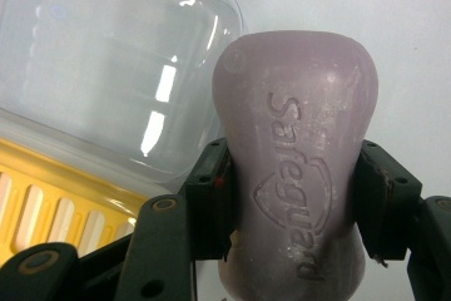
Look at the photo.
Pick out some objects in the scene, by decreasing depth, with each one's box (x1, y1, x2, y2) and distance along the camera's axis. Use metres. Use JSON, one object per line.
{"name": "yellow plastic basket", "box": [0, 138, 147, 266], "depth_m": 0.145}
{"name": "clear plastic container", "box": [0, 0, 243, 196], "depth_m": 0.143}

